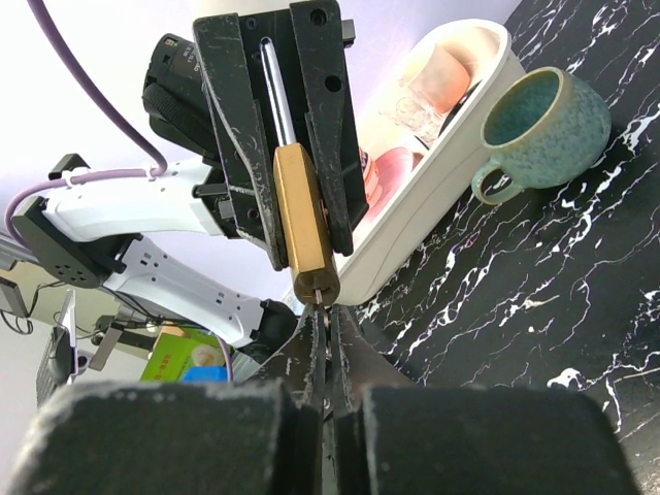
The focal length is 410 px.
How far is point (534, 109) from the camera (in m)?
0.44
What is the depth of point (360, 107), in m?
0.77
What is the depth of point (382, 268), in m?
0.59
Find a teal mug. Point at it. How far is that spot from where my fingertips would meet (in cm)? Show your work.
Where the fingertips would meet: pixel (329, 304), depth: about 14.9 cm
Teal mug: pixel (547, 129), depth: about 35.9 cm
Forward = object depth - fingertip depth = 35.9 - 14.9 = 21.0 cm
Right of the fingertips: about 19.2 cm
Down from the fingertips: about -12.9 cm
Distance = sqrt(forward^2 + right^2 + down^2) = sqrt(21.0^2 + 19.2^2 + (-12.9)^2) = 31.2 cm
